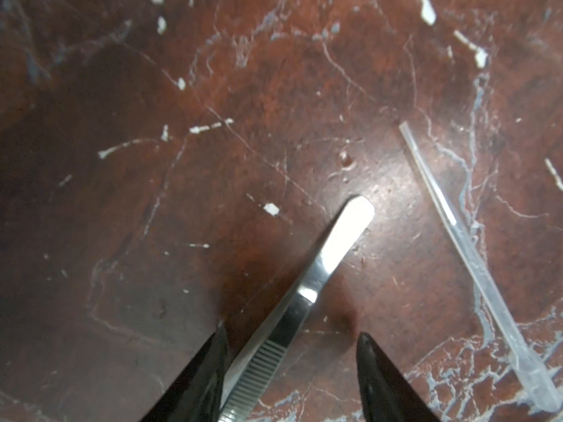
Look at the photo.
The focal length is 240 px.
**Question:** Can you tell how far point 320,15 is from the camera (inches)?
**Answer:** 2.7 inches

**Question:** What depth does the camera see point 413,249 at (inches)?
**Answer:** 3.6 inches

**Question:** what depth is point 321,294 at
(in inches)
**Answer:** 3.7 inches

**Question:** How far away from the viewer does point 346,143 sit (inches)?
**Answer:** 3.1 inches

